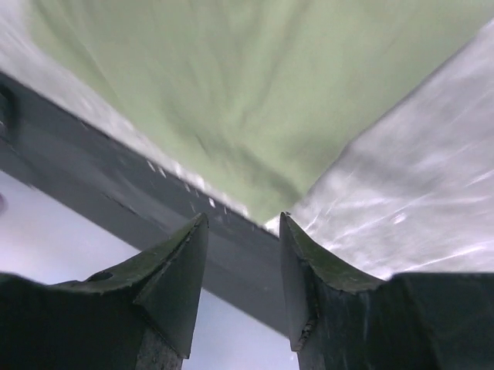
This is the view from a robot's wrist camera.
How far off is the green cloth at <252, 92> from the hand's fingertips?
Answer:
It's 3.8 inches.
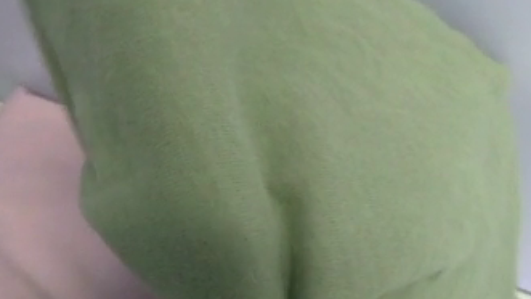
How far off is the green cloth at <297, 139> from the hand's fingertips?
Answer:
It's 1.5 inches.
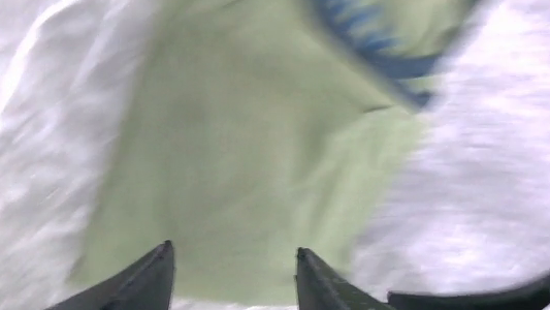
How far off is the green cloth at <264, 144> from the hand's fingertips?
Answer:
It's 6.4 inches.
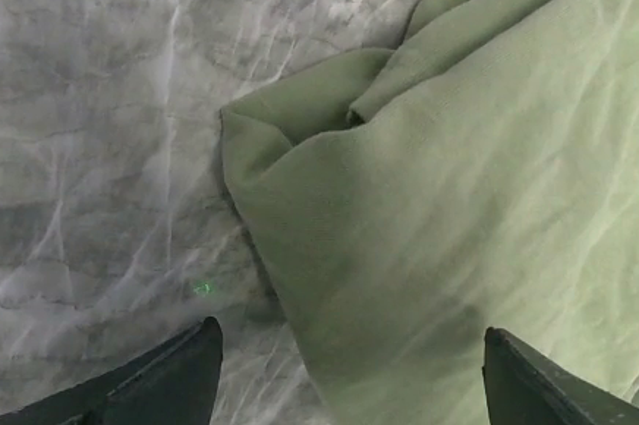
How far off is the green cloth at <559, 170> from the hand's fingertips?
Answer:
It's 3.0 inches.
